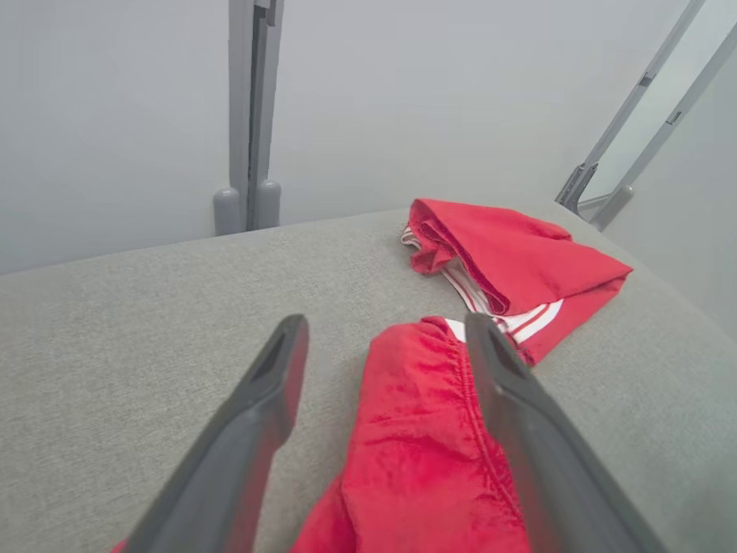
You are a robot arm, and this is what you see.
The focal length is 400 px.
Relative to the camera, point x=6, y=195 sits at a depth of 18.9 in.
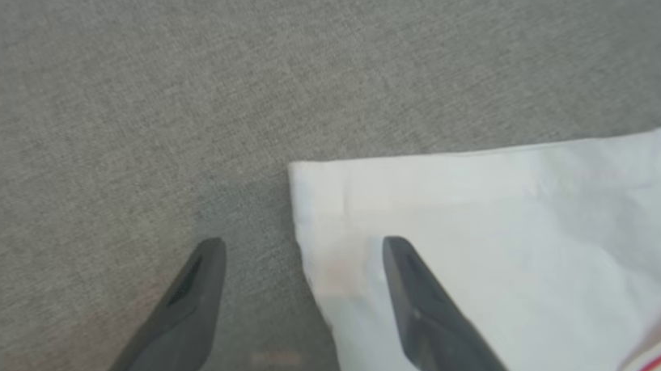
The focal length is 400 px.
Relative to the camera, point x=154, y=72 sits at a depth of 5.3 in.
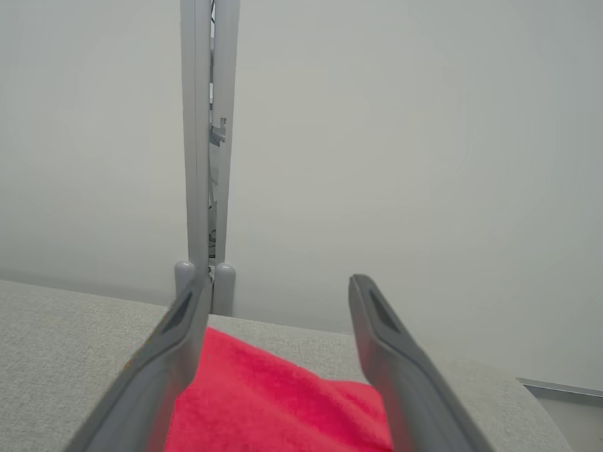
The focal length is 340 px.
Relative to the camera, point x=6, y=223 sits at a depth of 23.2 in.
